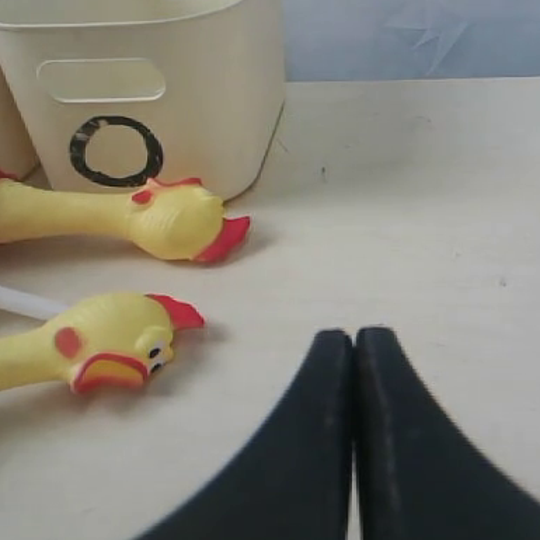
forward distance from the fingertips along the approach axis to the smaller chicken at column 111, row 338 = 19.5 centimeters
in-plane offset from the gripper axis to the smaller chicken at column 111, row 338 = left 11.6 centimeters / down 11.3 centimeters
